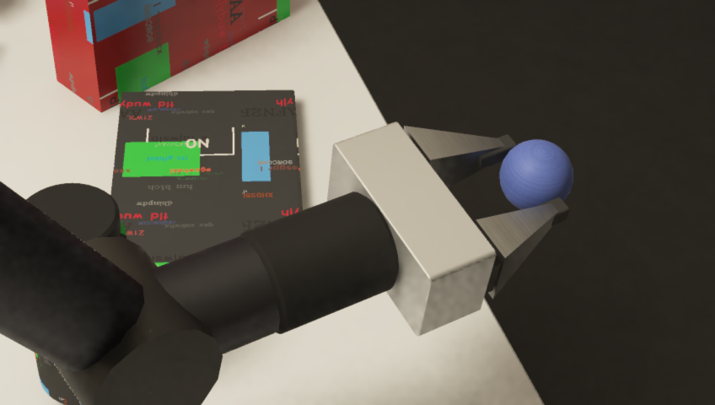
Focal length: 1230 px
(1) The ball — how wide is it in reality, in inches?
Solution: 1.5 in
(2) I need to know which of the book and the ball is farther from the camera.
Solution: The book
